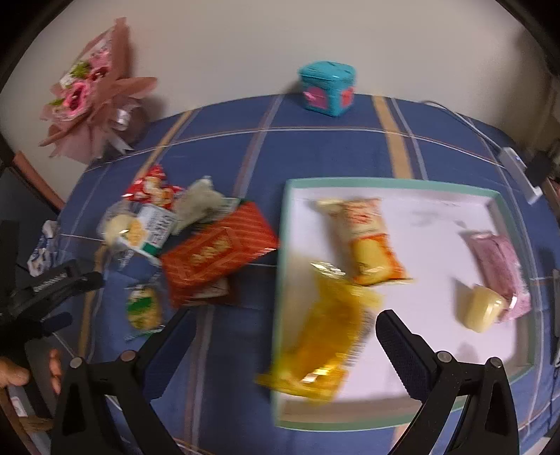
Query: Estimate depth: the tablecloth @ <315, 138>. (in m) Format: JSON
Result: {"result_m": 0.294}
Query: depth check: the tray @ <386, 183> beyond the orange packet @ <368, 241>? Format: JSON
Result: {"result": true}
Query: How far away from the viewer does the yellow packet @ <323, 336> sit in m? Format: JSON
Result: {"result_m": 0.130}
